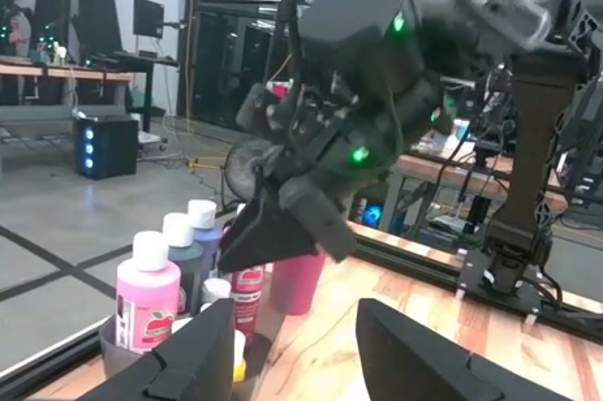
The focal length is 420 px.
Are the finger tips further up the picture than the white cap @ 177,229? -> No.
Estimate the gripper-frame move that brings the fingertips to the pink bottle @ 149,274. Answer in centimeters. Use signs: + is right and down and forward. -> (-10.0, 8.1, 19.9)
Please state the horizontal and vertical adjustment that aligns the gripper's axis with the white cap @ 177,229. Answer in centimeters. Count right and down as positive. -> (-8.8, 6.4)
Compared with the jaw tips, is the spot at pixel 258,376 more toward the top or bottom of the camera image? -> Bottom.
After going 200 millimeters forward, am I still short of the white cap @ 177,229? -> Yes.
